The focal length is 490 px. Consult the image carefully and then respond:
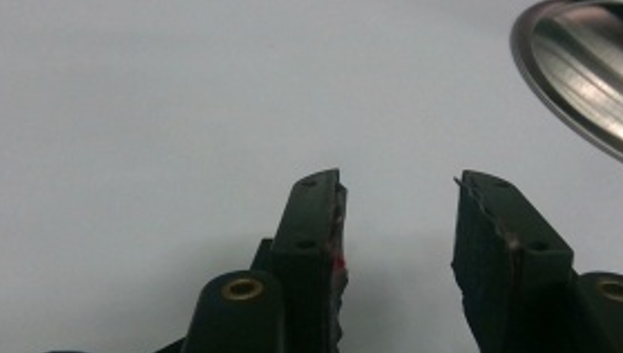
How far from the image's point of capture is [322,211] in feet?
0.278

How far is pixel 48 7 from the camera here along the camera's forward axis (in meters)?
0.208

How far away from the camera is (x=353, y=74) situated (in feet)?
0.649

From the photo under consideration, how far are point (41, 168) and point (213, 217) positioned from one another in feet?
0.177

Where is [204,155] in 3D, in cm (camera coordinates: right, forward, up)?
(-3.4, 16.1, 0.7)

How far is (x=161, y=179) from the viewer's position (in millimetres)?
153

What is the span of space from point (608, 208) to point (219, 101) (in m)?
0.144

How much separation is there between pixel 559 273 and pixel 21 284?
124 mm

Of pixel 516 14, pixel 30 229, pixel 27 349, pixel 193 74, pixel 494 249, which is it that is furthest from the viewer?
pixel 516 14

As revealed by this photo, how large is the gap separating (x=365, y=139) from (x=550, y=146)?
0.240 ft

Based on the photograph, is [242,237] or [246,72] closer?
[242,237]

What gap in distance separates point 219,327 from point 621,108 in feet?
0.652

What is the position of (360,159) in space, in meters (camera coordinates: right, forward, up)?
(0.017, 0.166, 0.006)

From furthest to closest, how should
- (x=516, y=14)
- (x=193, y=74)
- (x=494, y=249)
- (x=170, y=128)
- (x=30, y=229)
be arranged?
(x=516, y=14) > (x=193, y=74) > (x=170, y=128) > (x=30, y=229) > (x=494, y=249)

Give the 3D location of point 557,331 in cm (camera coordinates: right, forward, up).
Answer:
(3.6, 6.7, -2.3)

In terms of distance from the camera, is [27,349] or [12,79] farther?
[12,79]

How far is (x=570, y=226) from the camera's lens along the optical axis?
0.154 m

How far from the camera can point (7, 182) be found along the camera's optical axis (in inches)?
5.78

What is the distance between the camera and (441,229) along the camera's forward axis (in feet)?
0.489

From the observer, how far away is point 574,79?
203 millimetres

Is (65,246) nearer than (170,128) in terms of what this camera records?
Yes

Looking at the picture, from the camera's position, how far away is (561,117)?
191 mm

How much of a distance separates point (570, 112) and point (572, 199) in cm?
4.5
